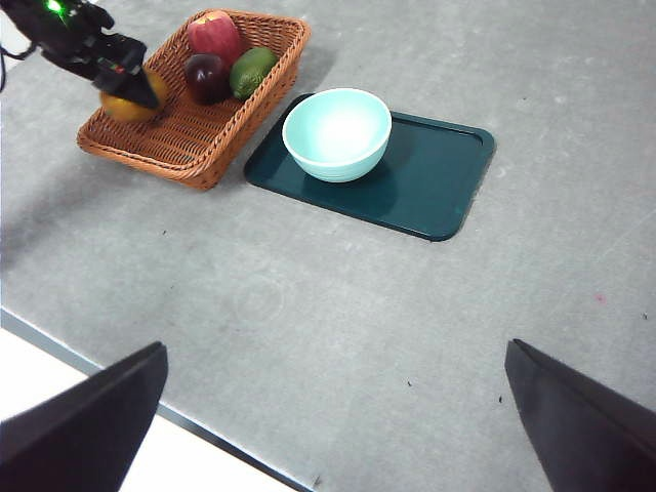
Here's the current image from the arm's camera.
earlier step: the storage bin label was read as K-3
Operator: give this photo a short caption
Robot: a robot gripper at work on a grey tabletop.
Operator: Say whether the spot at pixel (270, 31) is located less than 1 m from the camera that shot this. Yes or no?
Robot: yes
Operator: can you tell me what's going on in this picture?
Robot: a dark gripper is reaching into a brown woven basket of fruit on a grey surface, next to a pale mint bowl sitting on a dark tray.
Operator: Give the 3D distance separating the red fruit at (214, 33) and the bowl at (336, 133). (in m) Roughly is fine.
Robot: My estimate is 0.23 m.
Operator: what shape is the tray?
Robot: rectangular with rounded corners
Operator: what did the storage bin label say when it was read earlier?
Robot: the storage bin label said K-3.
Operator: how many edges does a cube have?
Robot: a cube has 12 edges.
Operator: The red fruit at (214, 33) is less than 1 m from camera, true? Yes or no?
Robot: yes
